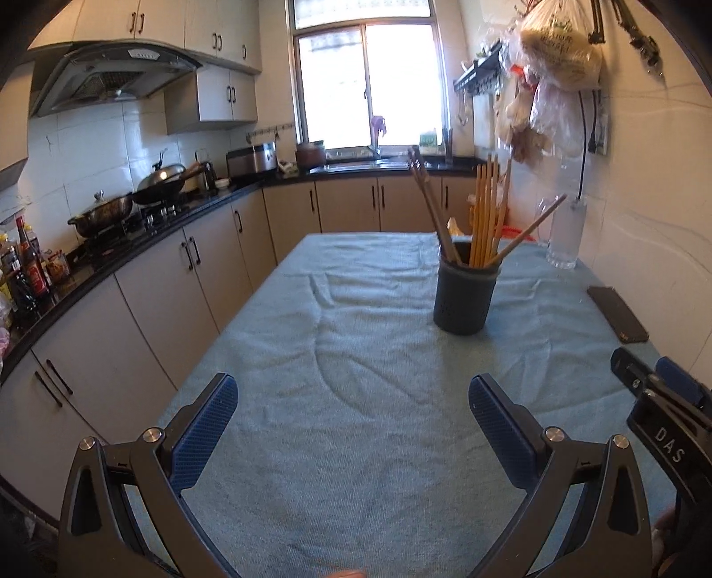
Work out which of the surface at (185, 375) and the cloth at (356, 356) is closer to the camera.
The cloth at (356, 356).

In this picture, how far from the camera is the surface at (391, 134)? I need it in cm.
183.7 cm.

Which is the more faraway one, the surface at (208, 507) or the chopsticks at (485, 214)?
The chopsticks at (485, 214).

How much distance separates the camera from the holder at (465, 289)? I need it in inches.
11.8 in.

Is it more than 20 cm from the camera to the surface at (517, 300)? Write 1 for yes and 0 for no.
1

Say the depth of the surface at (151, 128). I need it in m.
1.070 m.

